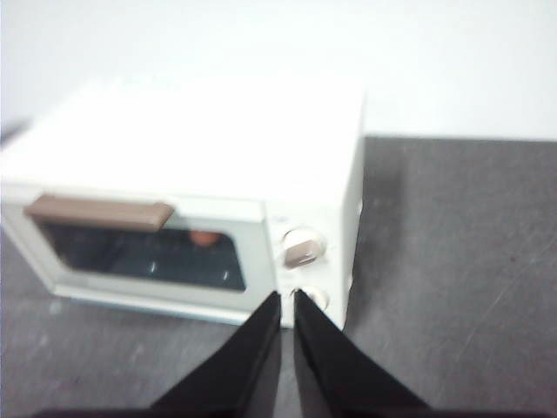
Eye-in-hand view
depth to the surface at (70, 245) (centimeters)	46.8
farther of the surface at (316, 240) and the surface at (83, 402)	surface at (83, 402)
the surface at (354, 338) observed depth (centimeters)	42.6
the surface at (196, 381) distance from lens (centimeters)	7.3
